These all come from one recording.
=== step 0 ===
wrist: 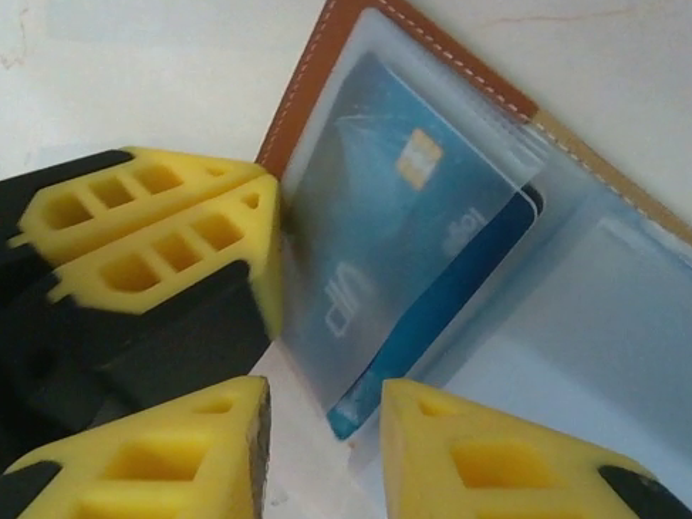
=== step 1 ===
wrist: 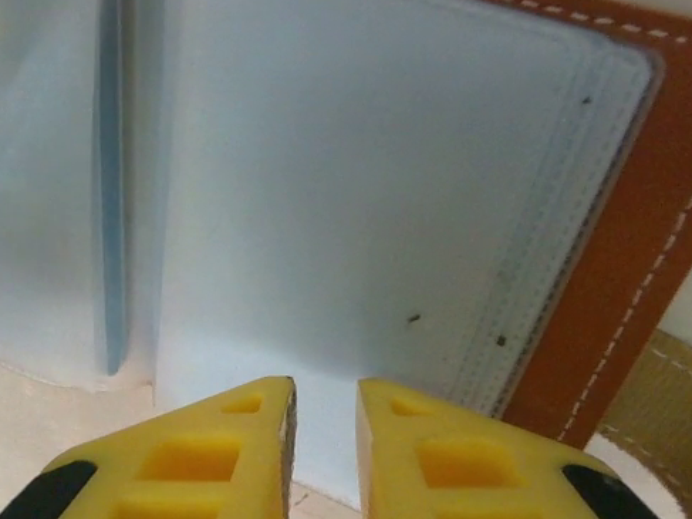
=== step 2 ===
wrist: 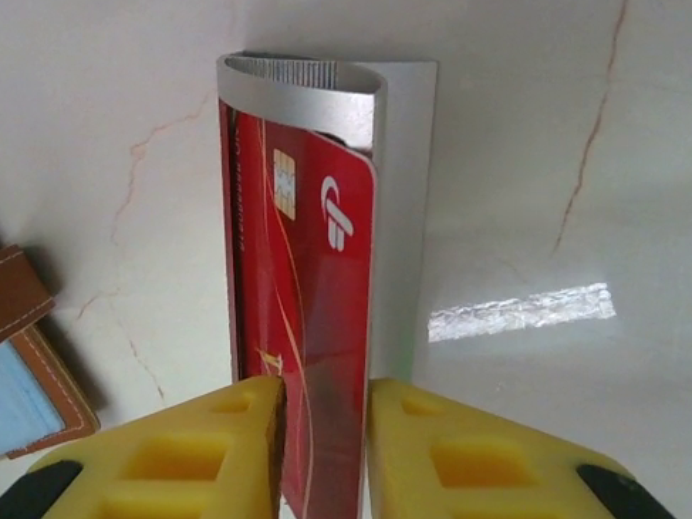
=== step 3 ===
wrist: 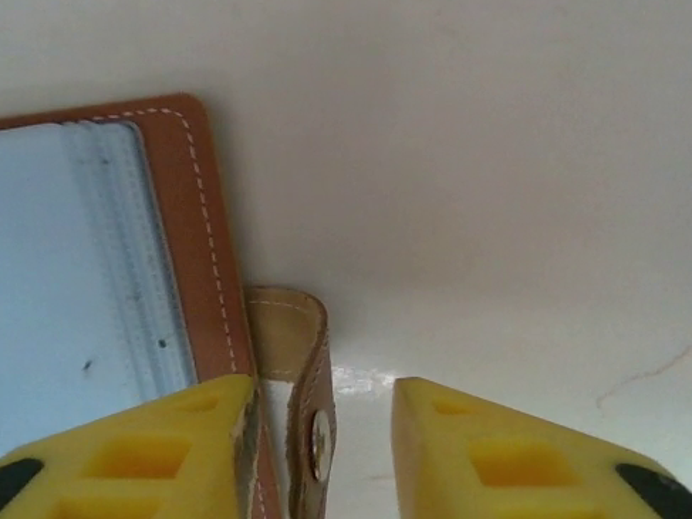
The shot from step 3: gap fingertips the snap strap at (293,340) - 0.026 m
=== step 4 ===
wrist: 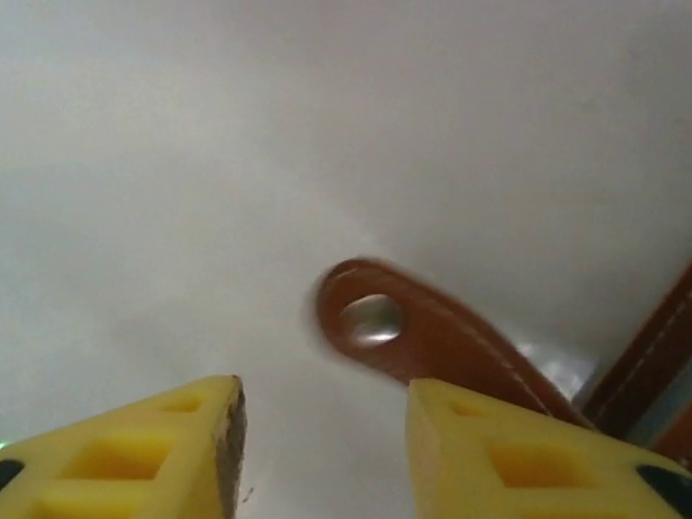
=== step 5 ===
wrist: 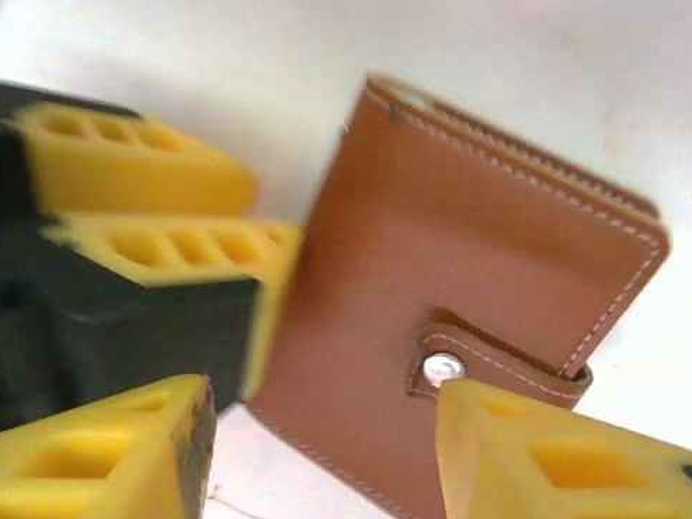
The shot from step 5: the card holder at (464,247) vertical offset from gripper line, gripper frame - up 0.005 m
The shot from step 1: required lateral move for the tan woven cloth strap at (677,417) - right
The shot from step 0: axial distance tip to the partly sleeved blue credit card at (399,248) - 0.037 m
